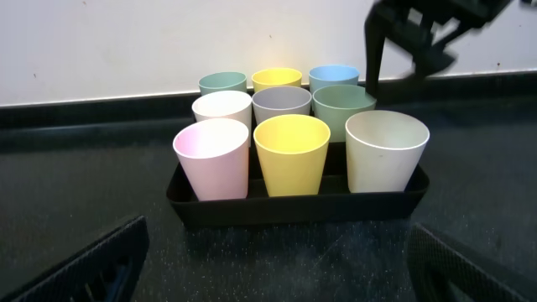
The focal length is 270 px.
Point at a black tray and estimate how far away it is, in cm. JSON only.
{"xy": [294, 210], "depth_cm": 27.1}
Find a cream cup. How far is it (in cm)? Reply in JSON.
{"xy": [386, 151], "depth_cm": 23.6}
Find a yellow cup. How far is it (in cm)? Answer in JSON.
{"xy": [292, 153], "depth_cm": 23.6}
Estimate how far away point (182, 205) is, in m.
0.265
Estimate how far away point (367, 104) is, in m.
0.330
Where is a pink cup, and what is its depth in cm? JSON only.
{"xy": [212, 158], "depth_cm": 24.1}
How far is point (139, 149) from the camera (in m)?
0.438
